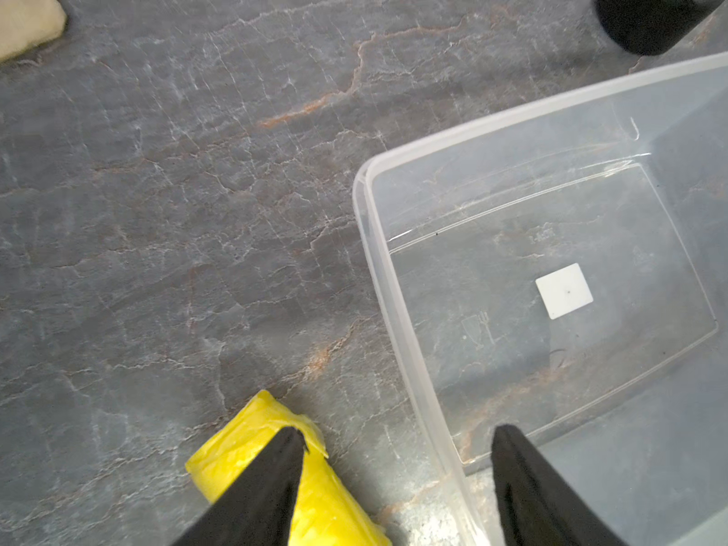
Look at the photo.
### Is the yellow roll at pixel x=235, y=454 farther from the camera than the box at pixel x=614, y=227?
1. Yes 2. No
2.

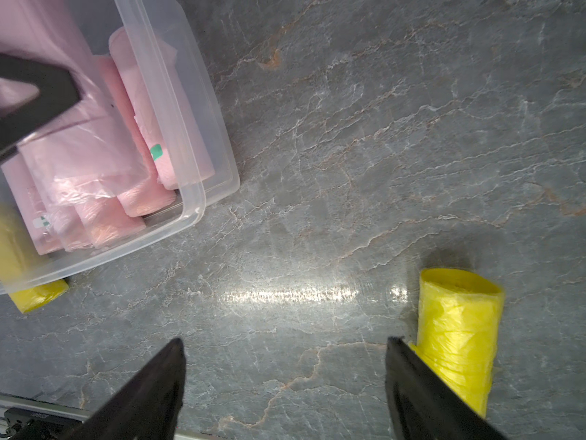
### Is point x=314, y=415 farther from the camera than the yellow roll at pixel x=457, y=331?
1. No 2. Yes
2.

